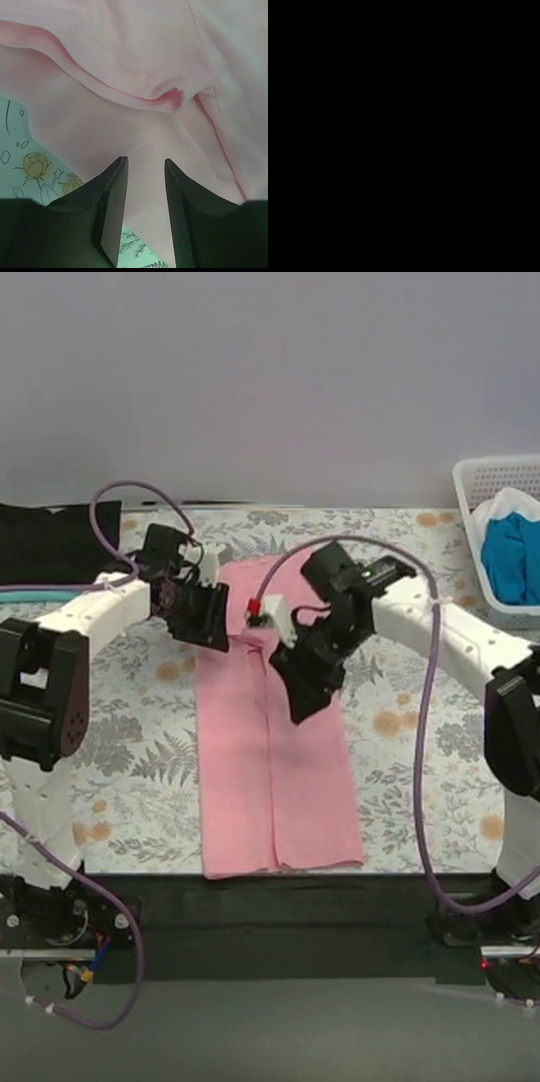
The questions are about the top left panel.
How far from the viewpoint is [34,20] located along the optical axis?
0.444ft

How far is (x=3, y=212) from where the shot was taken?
0.034 metres

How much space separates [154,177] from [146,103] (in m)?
0.071

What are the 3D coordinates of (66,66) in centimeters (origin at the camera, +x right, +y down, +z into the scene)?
(-4.4, -4.5, 14.6)

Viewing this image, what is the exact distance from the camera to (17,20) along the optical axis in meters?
0.133

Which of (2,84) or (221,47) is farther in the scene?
(221,47)

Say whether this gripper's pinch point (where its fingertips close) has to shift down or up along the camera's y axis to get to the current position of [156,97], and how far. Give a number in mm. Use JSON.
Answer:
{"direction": "up", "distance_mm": 46}

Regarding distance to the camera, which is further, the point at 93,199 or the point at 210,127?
the point at 210,127

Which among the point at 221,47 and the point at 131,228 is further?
the point at 131,228

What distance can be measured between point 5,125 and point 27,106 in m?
0.019

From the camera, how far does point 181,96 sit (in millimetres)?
157

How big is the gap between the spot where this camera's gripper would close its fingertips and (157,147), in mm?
41

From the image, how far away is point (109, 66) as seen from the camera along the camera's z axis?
0.155 m

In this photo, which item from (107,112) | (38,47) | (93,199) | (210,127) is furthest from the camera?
(210,127)

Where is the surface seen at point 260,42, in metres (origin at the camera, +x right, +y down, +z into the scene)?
(0.113, -0.082, 0.188)

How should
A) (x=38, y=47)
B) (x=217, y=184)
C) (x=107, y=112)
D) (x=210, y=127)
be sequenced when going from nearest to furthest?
(x=38, y=47) → (x=107, y=112) → (x=210, y=127) → (x=217, y=184)

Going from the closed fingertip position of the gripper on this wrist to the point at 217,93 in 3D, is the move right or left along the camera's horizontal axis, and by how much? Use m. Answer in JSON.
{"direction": "right", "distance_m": 0.064}

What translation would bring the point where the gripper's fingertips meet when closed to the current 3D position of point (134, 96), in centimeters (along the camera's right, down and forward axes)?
(-0.7, -4.7, 1.1)

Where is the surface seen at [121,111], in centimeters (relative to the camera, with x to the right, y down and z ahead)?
(-0.9, -1.7, 16.8)

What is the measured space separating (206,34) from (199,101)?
5.4 cm

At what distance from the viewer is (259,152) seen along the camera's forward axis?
0.748ft

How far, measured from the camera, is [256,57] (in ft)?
0.631

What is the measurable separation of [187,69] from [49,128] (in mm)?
112

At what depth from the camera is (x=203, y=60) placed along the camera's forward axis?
174mm

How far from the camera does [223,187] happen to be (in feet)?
0.744

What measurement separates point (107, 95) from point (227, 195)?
17.2 centimetres

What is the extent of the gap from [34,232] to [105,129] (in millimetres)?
136
